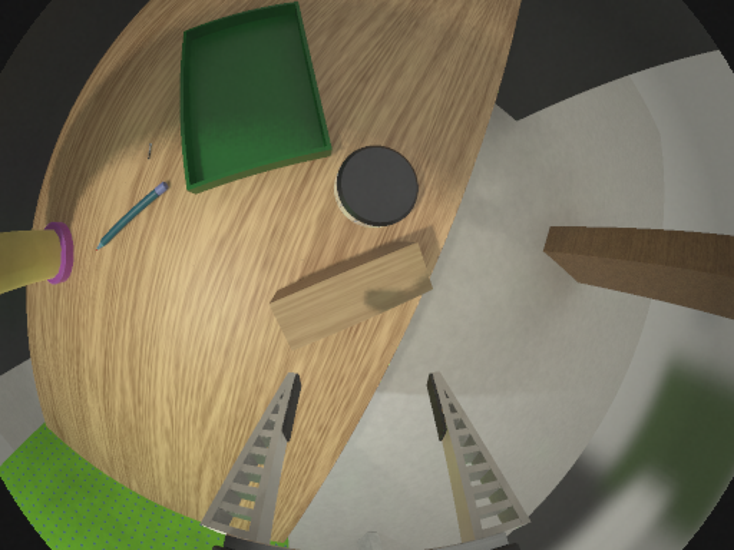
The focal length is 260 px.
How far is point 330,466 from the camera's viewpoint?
31.8 centimetres

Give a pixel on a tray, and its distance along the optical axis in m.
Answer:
(248, 98), 0.229 m

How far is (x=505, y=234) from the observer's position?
4.228ft

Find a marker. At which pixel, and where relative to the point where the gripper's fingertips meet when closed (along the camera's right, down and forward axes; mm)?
(132, 214), offset (-270, -127, 78)

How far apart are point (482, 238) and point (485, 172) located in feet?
1.18

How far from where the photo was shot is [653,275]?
0.71m

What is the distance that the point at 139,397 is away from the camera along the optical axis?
0.24m

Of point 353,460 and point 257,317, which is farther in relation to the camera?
point 353,460

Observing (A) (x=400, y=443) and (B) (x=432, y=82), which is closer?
(B) (x=432, y=82)

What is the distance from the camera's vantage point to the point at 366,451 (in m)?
1.29

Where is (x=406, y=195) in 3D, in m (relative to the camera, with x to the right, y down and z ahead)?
(0.040, -0.080, 0.251)

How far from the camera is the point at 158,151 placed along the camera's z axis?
0.21 m

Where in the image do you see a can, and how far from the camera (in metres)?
(376, 186), 0.244 metres

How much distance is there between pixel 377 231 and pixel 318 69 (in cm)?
21.6

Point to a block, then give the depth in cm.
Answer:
[350, 292], 22.6 cm

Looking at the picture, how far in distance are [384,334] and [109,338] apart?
383 mm

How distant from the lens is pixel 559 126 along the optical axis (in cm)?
131.2

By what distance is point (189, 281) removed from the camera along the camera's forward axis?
247 millimetres

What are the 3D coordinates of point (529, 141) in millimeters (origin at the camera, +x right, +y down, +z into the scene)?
(1020, -840, 1260)

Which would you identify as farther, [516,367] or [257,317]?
[516,367]

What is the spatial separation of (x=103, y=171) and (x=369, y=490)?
2025mm
